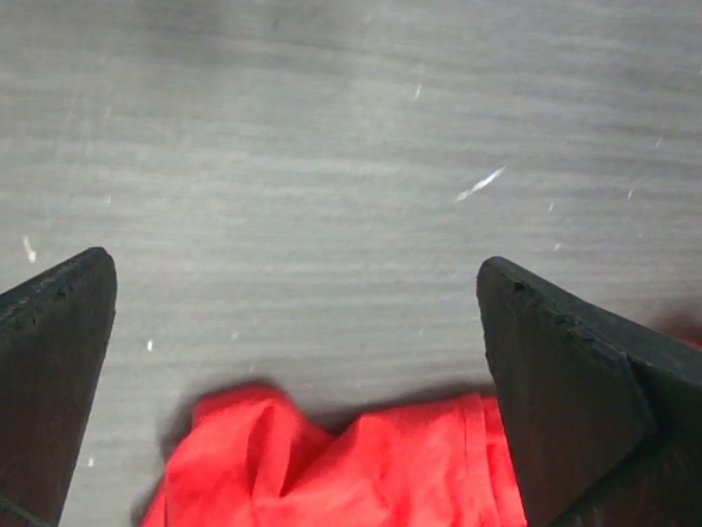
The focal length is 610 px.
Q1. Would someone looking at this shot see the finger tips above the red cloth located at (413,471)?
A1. Yes

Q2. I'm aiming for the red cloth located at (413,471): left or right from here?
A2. Right

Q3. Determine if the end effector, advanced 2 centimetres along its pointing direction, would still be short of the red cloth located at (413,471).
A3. No

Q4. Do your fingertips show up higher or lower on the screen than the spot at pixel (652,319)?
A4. Higher

